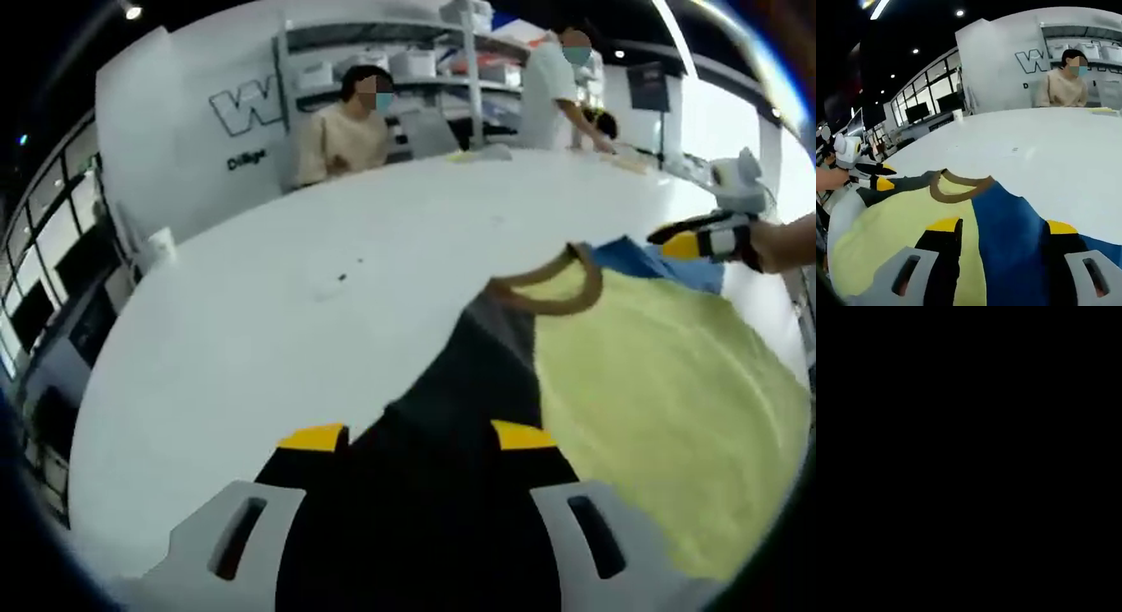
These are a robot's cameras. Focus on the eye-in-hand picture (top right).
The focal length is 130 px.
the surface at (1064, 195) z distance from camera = 16.6 cm
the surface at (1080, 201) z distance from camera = 14.1 cm
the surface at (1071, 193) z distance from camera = 16.3 cm
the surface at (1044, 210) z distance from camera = 16.0 cm
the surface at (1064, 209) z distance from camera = 14.4 cm
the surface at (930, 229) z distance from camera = 8.7 cm
